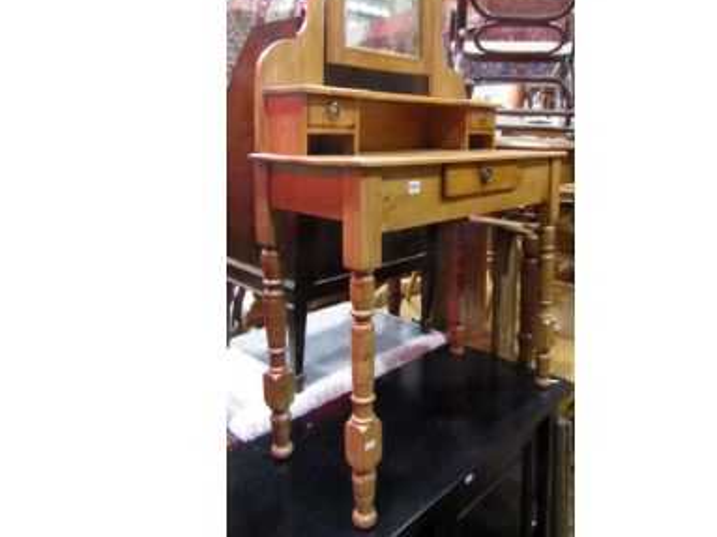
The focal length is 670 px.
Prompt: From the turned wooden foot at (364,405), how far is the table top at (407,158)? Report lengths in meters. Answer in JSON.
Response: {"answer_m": 0.527}

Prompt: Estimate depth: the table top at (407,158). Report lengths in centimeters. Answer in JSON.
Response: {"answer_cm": 141.6}

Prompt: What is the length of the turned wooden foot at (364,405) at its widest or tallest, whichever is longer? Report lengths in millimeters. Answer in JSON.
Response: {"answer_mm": 538}

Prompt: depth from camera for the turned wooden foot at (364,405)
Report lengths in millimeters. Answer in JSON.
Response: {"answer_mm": 1406}

